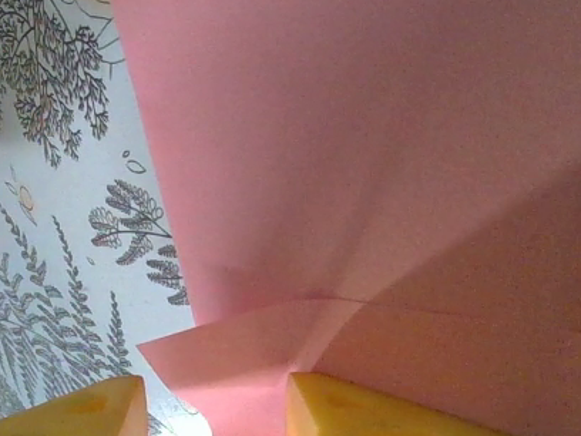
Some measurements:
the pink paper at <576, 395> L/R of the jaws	right
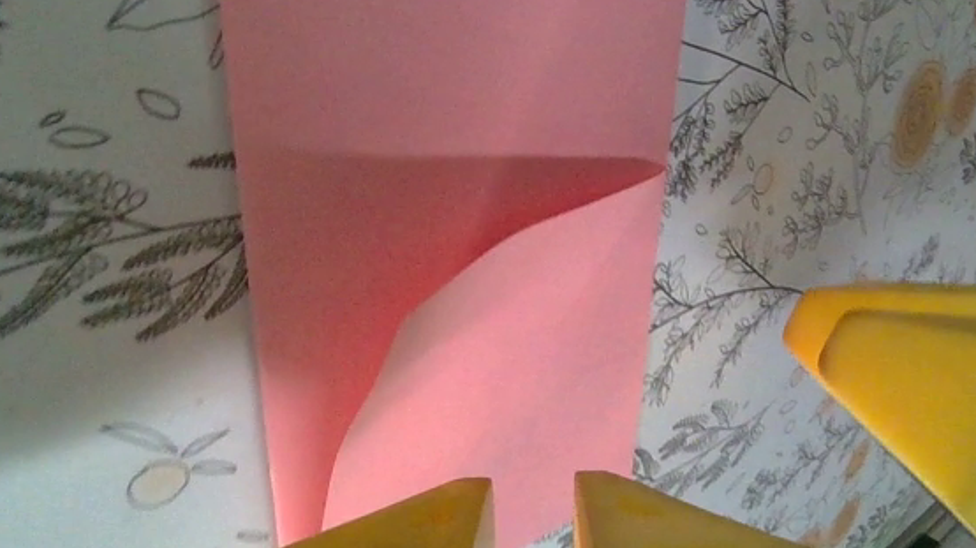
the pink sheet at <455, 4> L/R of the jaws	left
